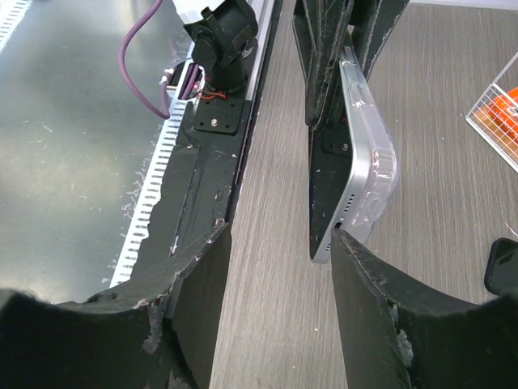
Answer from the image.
From the tips of the fingers, how far forward along the approach axis is the slim silver phone at pixel (373, 177)?
Answer:
1.0 cm.
In which direction and by how much should the end effector translate sideways to align with the slim silver phone at pixel (373, 177)?
a: right by 3.7 cm b: left by 3.7 cm
Answer:
a: right by 3.7 cm
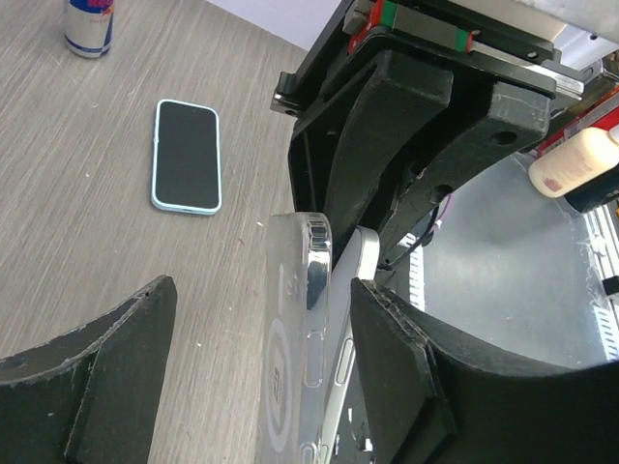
From the tips of the fingers, how far forward along the approach axis is the phone case at pixel (181, 208)?
a: 13.7 cm b: 22.9 cm
Answer:
b: 22.9 cm
In which direction and by how much should the end effector translate sideways to align with the white-edged phone at pixel (357, 261)?
a: left by 3.4 cm b: right by 3.4 cm
Answer:
b: right by 3.4 cm
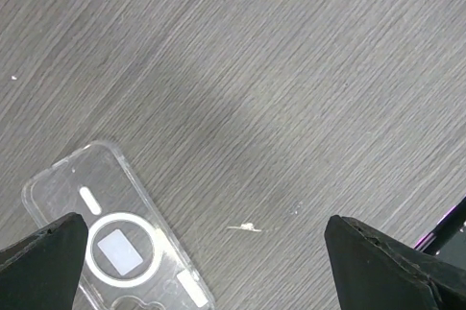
From the tips of the fingers, how far forward along the approach axis is the case at pixel (137, 267)?
a: 0.9 cm b: 5.6 cm c: 1.6 cm d: 3.0 cm
Answer:
b: 5.6 cm
In which direction and by how much should the end effector translate sideways to align with the case at pixel (137, 267)?
a: left by 5.6 cm b: right by 5.6 cm
Answer:
a: left by 5.6 cm
